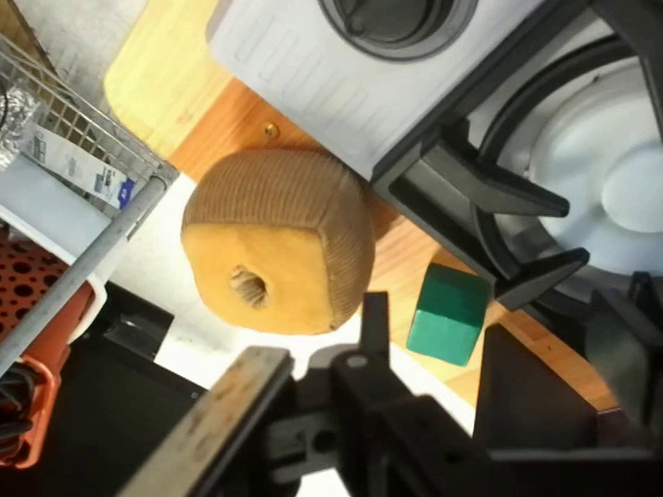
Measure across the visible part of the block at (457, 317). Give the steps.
Physical size ≈ 2.7 cm
Edges: (417, 305), (482, 325)
Apparent size = sqrt((482 - 417)^2 + (325 - 305)^2) = 68 px
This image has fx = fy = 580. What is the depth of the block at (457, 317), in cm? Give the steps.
Distance = focal length * physical size / apparent size = 580 * 2.7 / 68 = 23.0 cm
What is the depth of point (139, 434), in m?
1.223
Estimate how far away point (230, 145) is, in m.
0.237
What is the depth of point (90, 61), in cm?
93.4
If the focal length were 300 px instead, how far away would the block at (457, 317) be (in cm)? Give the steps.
Distance = focal length * physical size / apparent size = 300 * 2.7 / 68 = 11.9 cm
